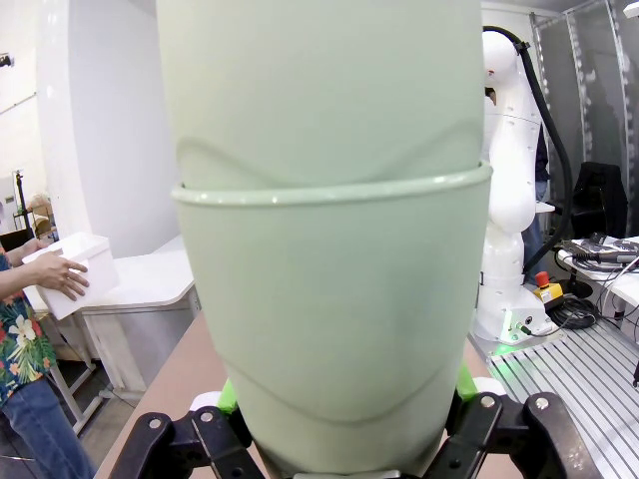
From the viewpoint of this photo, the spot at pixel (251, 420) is 9.2 cm away.
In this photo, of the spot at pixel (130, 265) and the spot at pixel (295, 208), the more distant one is the spot at pixel (130, 265).
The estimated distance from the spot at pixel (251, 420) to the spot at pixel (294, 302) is 4.7 cm.
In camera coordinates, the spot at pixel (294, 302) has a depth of 6.8 cm.
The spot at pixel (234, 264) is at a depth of 6.9 cm.
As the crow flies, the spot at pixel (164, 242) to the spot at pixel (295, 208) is 265.8 cm.
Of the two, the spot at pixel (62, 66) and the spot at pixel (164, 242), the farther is the spot at pixel (164, 242).
